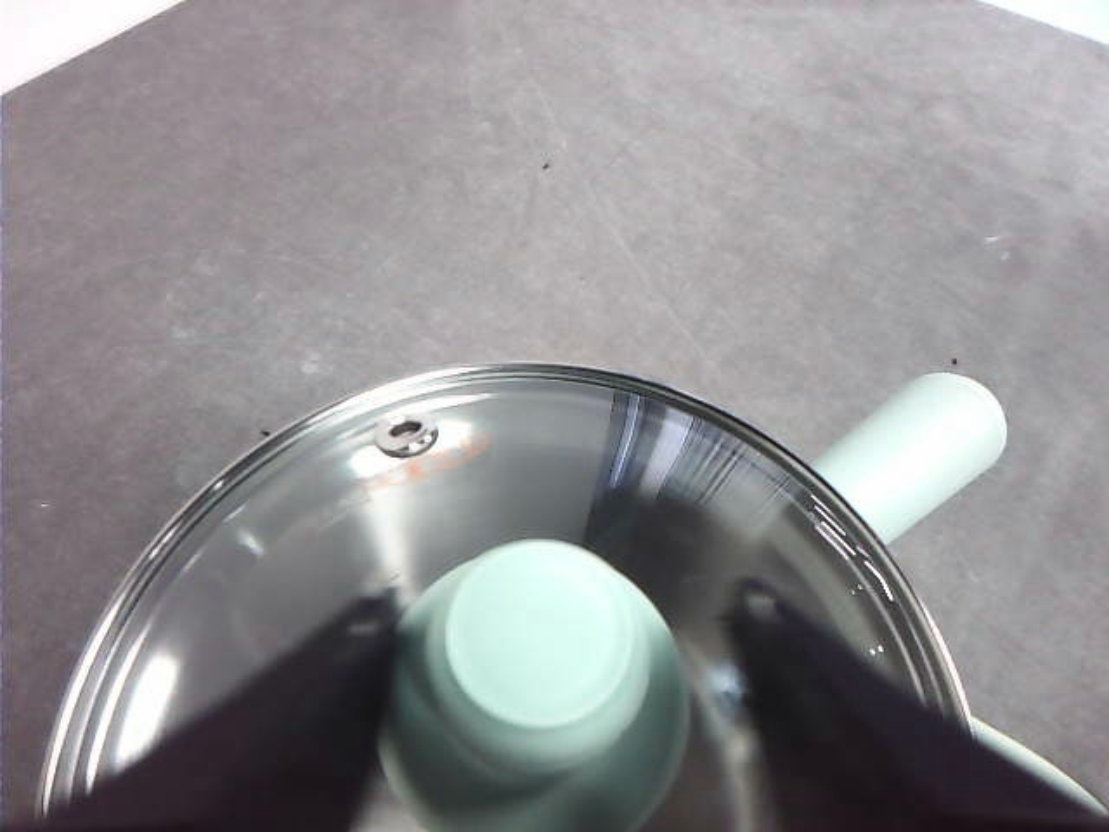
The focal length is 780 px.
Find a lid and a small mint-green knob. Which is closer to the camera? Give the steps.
Lid: at (501, 458), depth ≈ 17.0 cm
Small mint-green knob: at (538, 668), depth ≈ 10.2 cm
Depths: 10.2 < 17.0
Closer: small mint-green knob
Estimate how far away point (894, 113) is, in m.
0.506
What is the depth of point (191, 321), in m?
0.369
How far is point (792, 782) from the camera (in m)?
0.098
